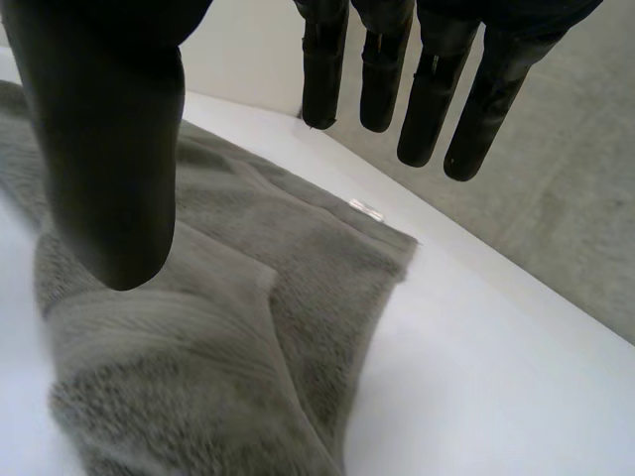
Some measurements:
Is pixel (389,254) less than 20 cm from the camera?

no

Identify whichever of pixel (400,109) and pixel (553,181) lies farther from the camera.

pixel (400,109)

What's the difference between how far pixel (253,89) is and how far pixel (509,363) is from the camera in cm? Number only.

47.7

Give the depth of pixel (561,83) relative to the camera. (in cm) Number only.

58.4

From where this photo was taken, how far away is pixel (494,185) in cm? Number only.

66.0

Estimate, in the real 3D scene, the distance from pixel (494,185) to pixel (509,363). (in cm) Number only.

37.3

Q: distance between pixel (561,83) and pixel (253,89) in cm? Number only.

57.7

